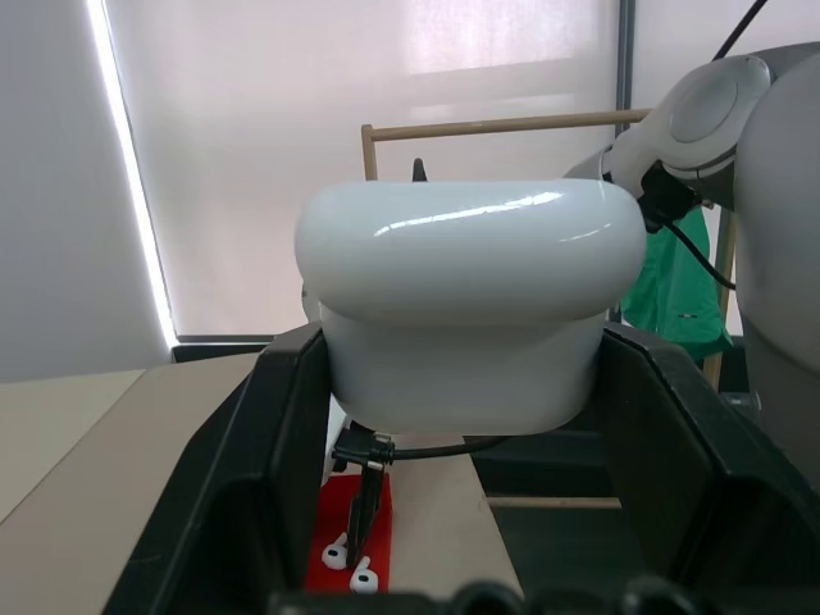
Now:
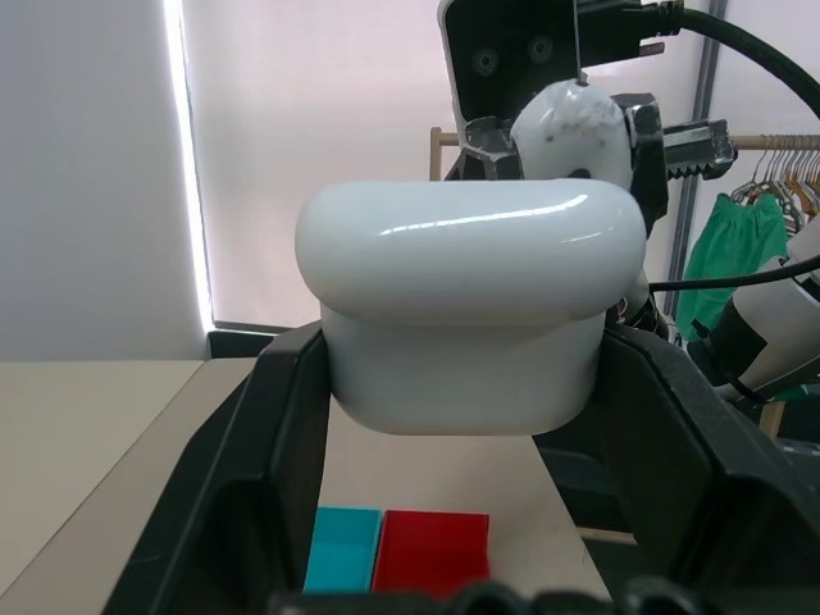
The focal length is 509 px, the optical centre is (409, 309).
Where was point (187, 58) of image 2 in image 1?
[121, 72]
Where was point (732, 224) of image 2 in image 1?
hidden
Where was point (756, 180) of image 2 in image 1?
hidden
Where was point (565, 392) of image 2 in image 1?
on the gripper
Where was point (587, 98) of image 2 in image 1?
moved
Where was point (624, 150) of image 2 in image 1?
moved
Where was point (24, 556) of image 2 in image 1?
out of view
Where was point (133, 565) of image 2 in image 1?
on the gripper
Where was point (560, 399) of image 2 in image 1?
on the gripper
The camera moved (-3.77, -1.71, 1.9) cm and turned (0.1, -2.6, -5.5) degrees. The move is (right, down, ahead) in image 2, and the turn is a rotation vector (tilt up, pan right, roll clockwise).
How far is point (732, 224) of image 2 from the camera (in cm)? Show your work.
Match in image 1: hidden, so can't triangulate
Depth by eye ≈ 92.3 cm
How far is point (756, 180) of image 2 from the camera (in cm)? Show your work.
Match in image 1: hidden, so can't triangulate
Depth by eye ≈ 95.4 cm
